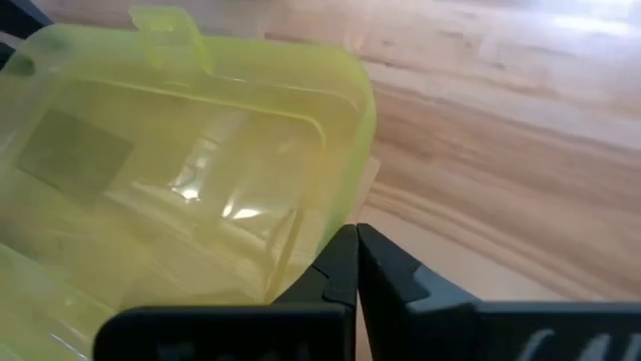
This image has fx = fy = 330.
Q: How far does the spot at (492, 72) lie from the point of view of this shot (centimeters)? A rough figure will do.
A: 15 centimeters
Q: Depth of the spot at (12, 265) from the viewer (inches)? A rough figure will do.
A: 7 inches
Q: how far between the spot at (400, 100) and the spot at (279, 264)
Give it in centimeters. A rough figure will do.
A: 9 centimeters
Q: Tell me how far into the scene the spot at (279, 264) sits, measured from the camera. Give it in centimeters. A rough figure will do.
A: 14 centimeters
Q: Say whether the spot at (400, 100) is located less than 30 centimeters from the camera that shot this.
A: Yes
